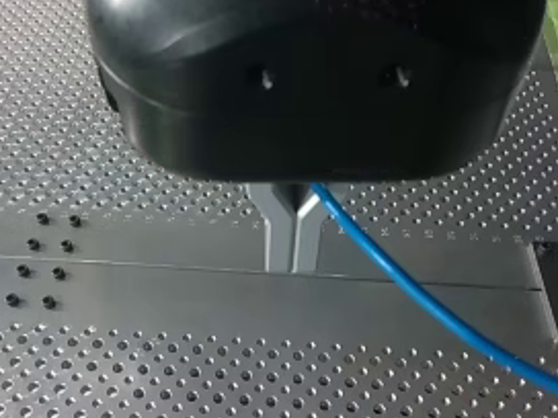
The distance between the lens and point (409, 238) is 0.577m.
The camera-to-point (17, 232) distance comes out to 0.555m.
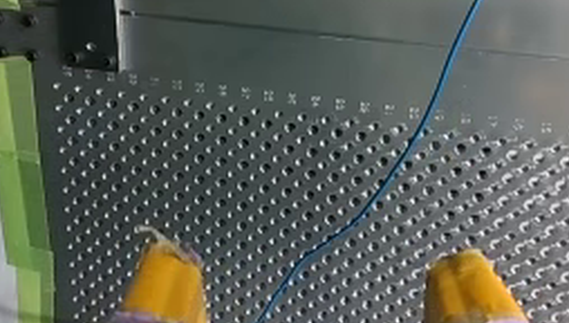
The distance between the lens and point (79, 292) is 0.682m.
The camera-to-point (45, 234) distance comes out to 0.665m.
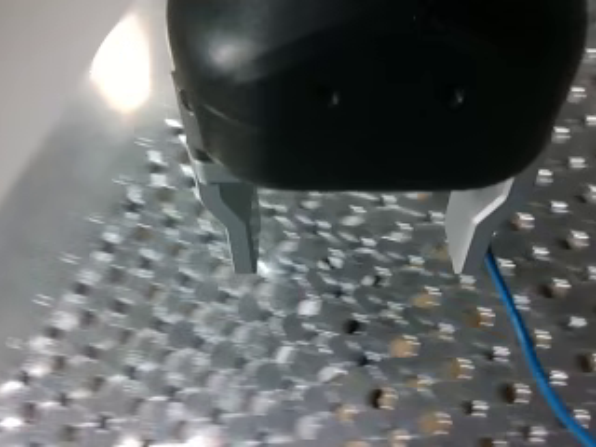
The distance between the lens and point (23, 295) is 0.241m.
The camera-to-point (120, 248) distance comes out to 0.241m.
